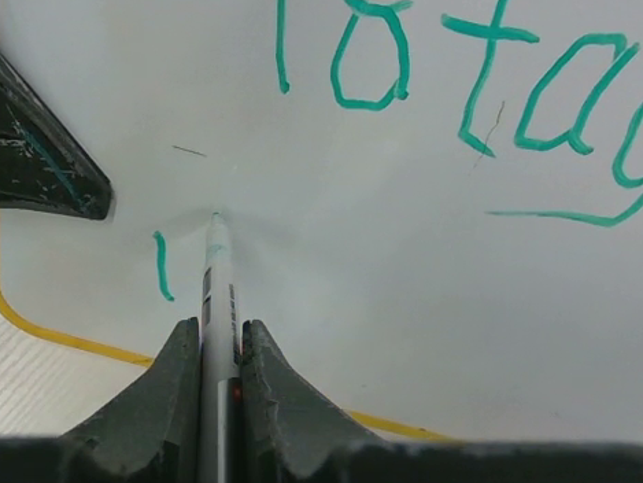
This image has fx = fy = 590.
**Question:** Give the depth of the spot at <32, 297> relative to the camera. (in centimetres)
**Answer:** 23

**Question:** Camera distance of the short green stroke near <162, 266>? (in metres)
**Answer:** 0.22

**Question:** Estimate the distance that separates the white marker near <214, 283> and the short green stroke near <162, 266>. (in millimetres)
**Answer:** 70

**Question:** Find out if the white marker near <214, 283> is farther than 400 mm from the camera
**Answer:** no

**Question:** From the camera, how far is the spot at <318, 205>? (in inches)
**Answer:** 8

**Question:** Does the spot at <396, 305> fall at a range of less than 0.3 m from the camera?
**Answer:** yes

